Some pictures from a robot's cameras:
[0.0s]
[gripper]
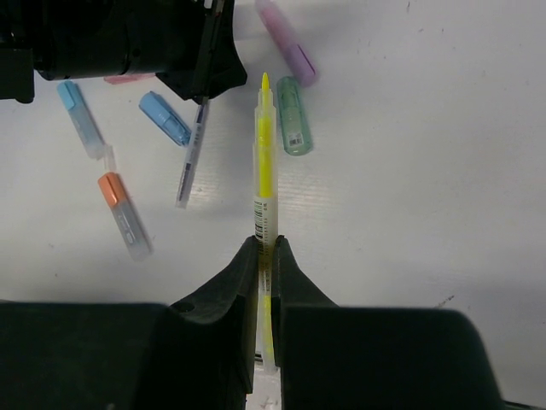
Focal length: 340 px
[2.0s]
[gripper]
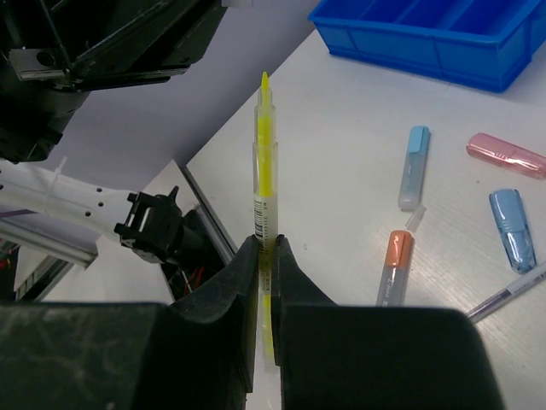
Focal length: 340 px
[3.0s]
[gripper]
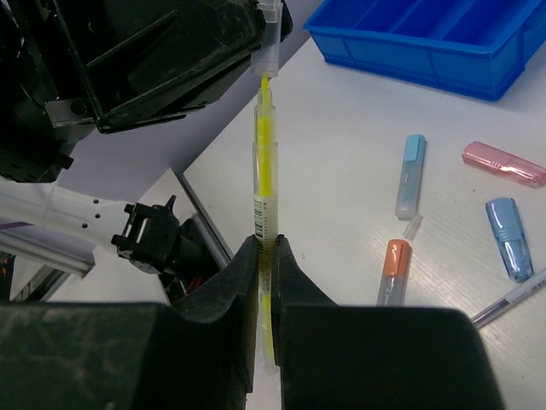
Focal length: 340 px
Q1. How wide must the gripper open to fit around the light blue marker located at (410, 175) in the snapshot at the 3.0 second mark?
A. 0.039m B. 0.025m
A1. B.

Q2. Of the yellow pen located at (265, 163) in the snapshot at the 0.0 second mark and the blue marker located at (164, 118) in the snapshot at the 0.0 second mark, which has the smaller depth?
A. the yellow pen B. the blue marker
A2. A.

